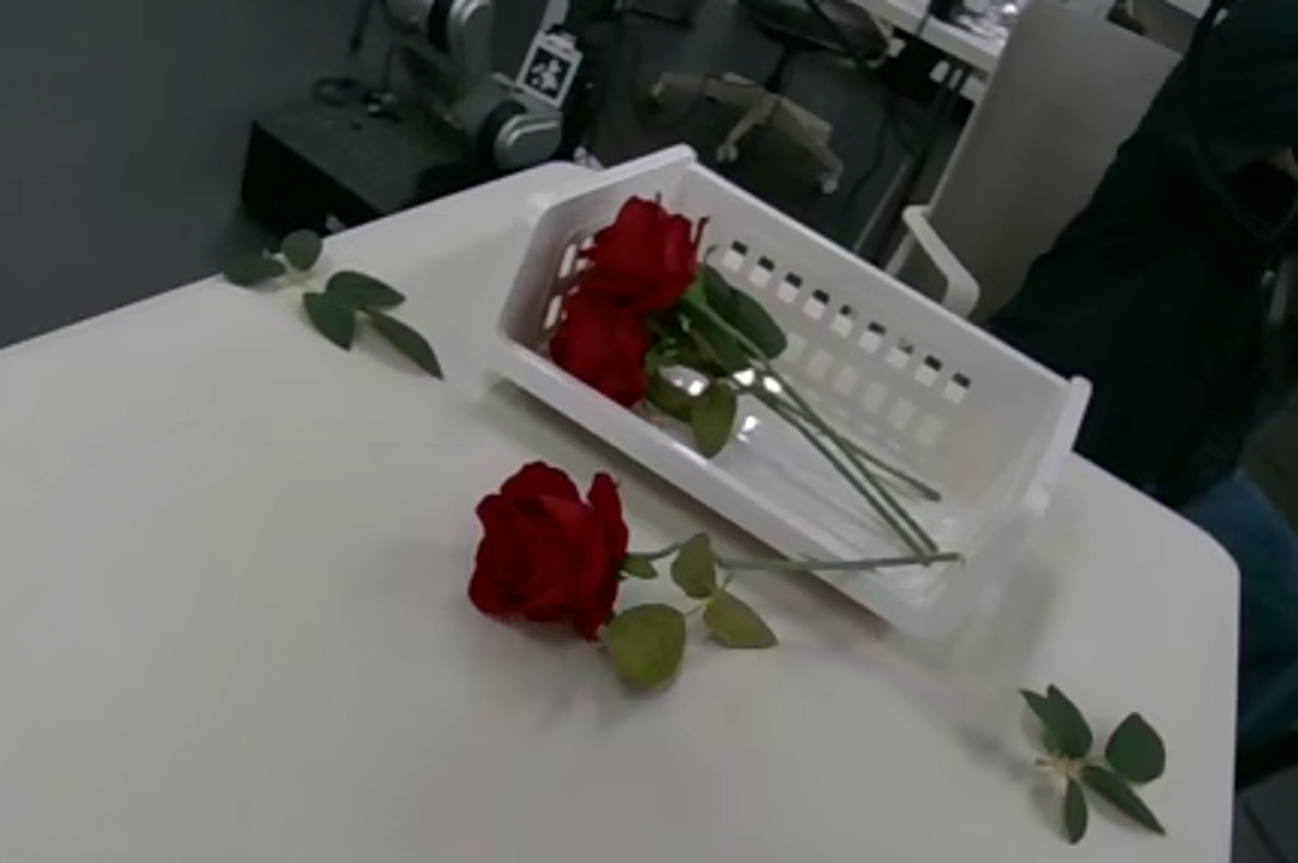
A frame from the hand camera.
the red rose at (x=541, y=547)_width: 6.9 centimeters
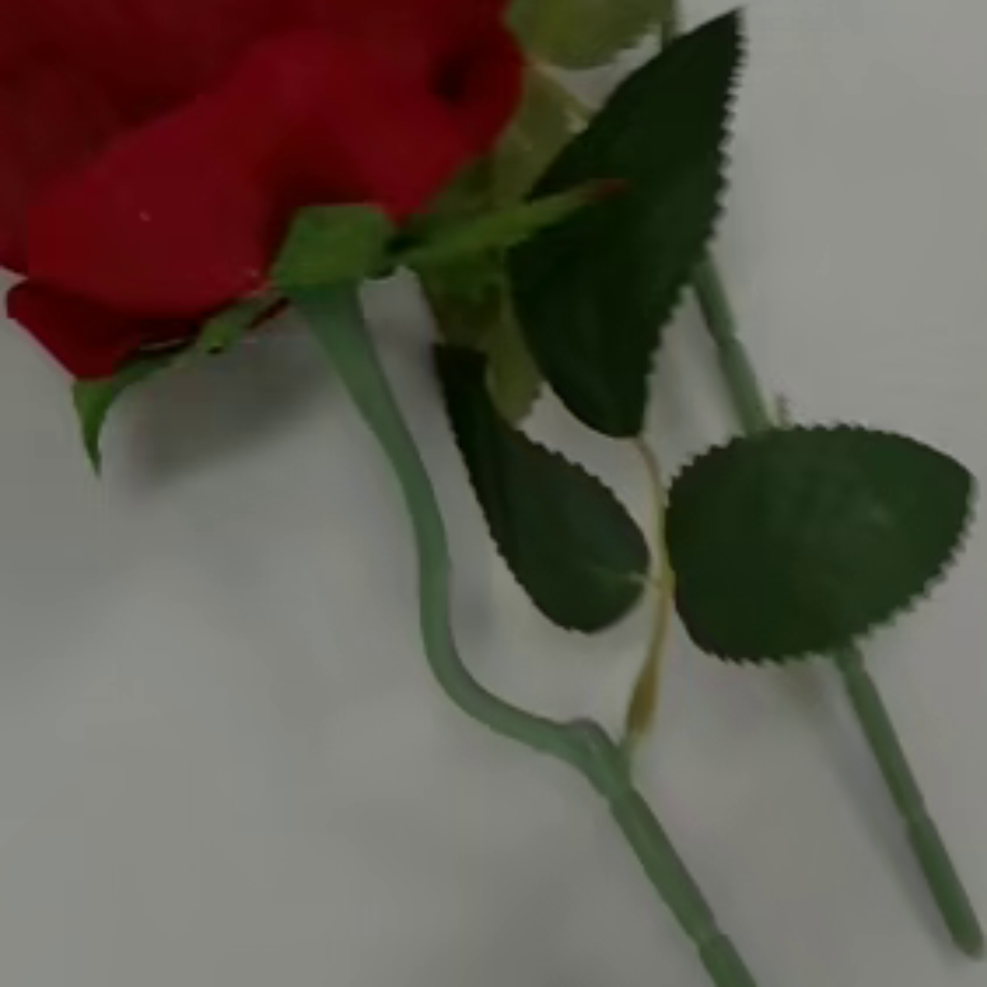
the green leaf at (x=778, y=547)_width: 4.1 centimeters
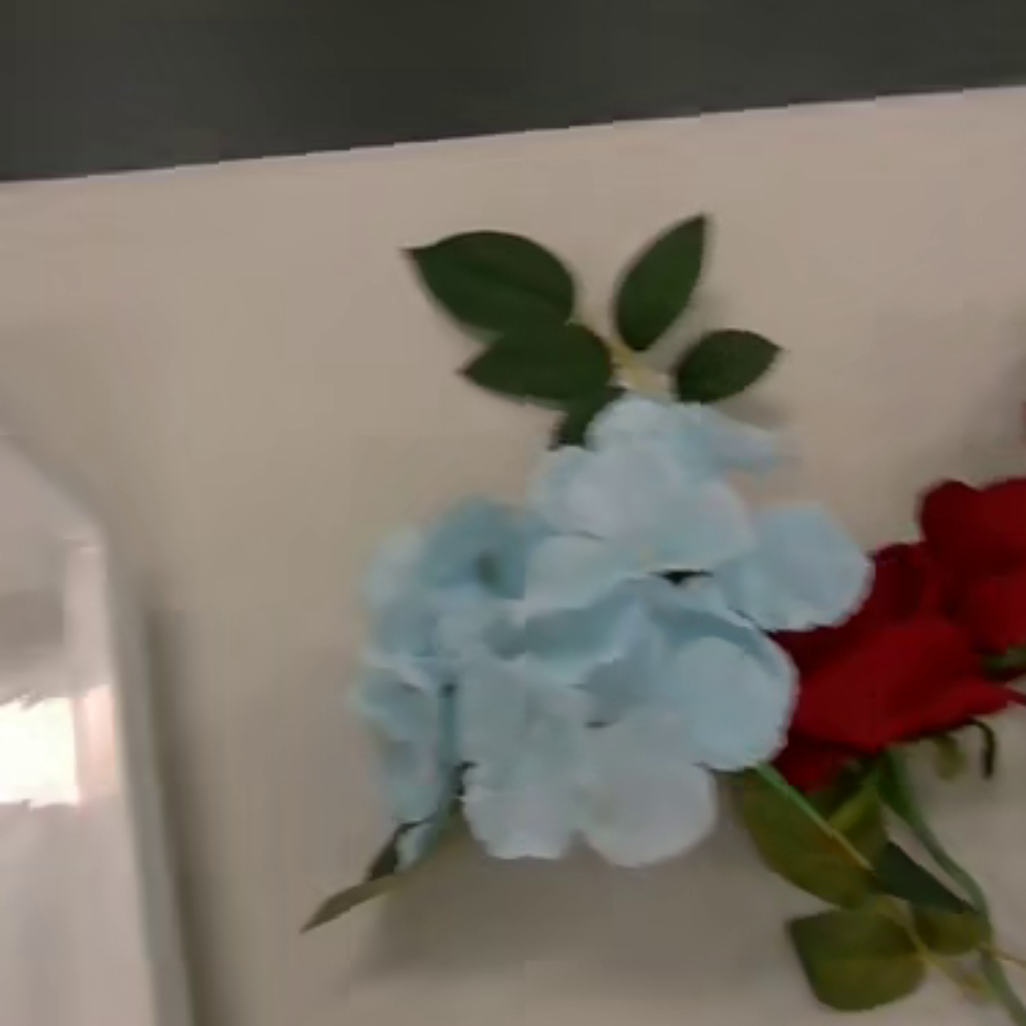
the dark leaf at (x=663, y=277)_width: 2.8 centimeters
